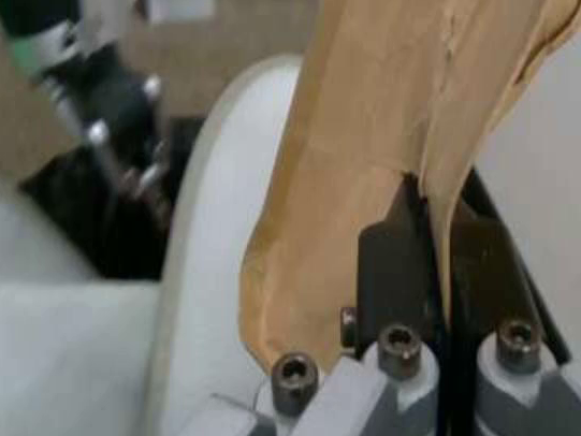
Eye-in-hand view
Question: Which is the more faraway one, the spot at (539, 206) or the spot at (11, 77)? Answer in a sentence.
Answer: Comparing how far the spot at (539, 206) and the spot at (11, 77) are from the camera, the farther is the spot at (539, 206).

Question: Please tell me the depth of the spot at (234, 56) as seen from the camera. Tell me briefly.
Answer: The spot at (234, 56) appears at a camera distance of 878mm.

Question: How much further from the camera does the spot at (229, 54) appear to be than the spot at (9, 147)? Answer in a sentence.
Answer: Relative to the spot at (9, 147), the spot at (229, 54) is further back by 222mm.

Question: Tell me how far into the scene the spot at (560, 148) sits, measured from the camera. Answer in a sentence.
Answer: The camera's distance to the spot at (560, 148) comes out to 769mm.

